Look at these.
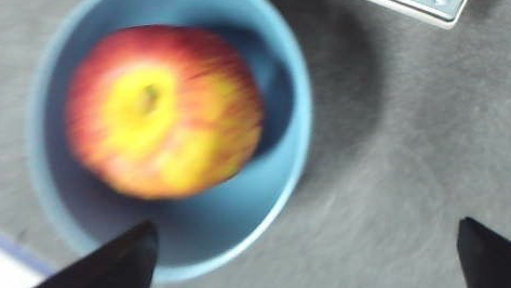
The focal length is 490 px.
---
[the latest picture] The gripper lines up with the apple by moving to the left.
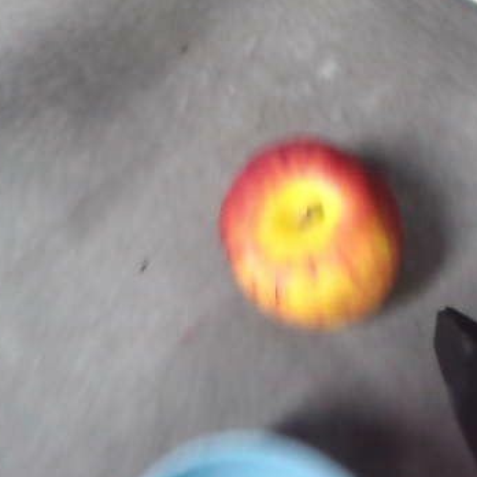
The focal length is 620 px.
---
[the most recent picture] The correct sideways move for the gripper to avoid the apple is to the left.
